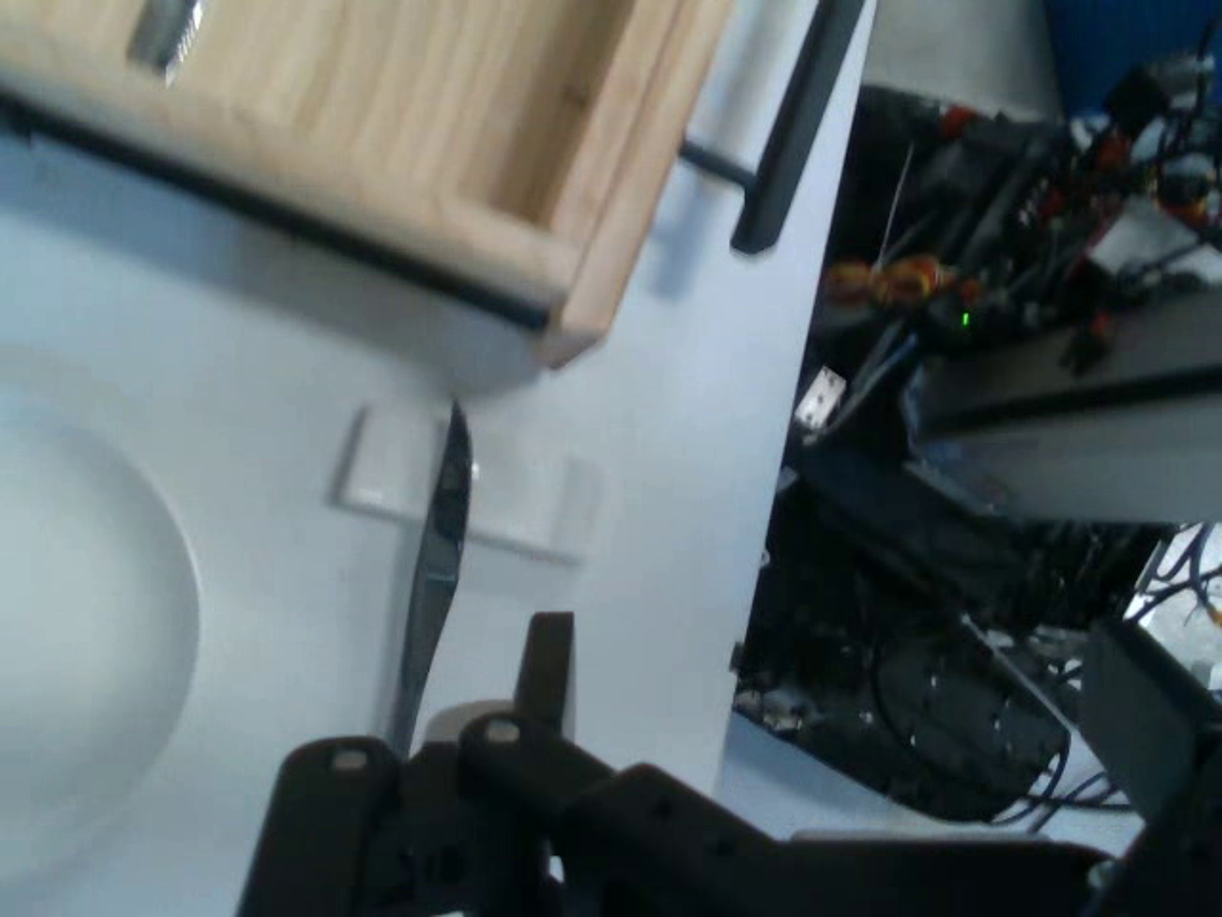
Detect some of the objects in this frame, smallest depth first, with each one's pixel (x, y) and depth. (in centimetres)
white plate: [100, 593]; 43.2 cm
silver metal utensil: [434, 585]; 44.9 cm
wooden drawer box: [512, 157]; 46.6 cm

